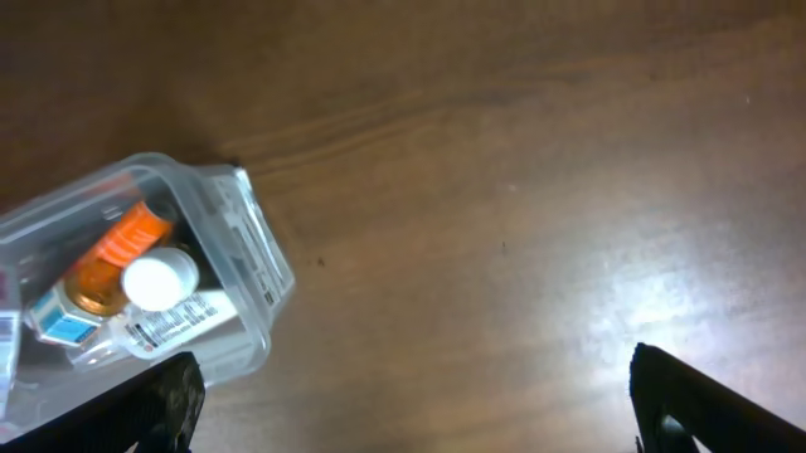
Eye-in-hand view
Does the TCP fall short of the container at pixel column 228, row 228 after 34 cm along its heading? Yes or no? no
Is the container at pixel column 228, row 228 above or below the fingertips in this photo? above
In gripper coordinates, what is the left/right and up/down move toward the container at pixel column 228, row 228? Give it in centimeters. 10.2 cm to the left, 3.1 cm down
